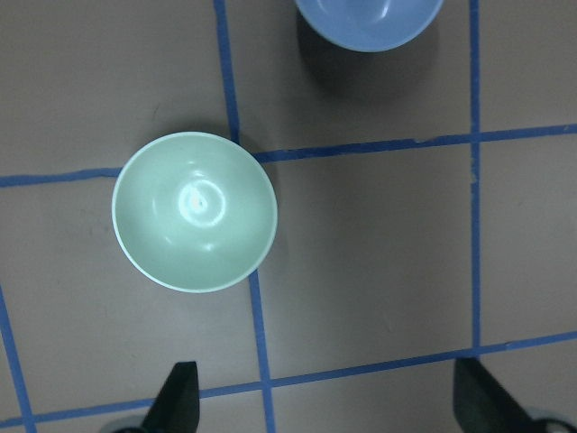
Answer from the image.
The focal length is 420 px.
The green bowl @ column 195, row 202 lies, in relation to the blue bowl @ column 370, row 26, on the left side of it in the image.
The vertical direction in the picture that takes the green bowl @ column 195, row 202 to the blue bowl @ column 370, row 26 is up.
